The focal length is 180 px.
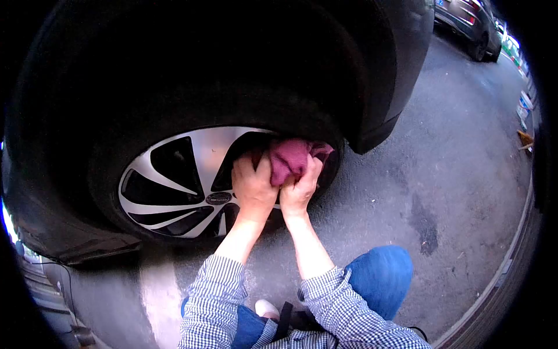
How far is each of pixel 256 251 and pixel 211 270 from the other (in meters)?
0.457

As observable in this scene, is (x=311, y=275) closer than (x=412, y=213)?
Yes

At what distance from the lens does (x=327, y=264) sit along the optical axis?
0.300 m

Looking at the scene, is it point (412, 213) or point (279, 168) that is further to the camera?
point (412, 213)

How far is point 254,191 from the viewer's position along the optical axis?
0.296 meters

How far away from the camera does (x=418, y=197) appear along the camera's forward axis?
0.597 metres

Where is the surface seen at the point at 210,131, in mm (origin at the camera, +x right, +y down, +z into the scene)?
(-92, -54, 247)

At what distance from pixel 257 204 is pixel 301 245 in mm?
122

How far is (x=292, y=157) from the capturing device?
27.9 centimetres

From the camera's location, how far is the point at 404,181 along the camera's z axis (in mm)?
658

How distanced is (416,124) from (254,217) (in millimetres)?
1038

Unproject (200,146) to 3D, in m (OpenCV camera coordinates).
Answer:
(-0.112, -0.034, 0.258)

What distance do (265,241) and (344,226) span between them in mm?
328

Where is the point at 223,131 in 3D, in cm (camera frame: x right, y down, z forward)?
(-7.4, -5.5, 25.5)

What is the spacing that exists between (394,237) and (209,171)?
716mm

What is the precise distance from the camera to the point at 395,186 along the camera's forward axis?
2.174 ft

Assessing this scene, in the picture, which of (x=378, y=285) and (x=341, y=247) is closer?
(x=378, y=285)

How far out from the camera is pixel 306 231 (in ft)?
1.064

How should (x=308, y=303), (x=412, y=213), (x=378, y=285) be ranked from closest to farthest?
1. (x=378, y=285)
2. (x=308, y=303)
3. (x=412, y=213)

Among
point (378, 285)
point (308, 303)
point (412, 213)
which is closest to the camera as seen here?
point (378, 285)

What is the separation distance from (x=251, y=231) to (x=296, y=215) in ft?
0.289

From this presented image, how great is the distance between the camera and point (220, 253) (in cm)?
28.6

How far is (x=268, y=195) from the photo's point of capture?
306mm
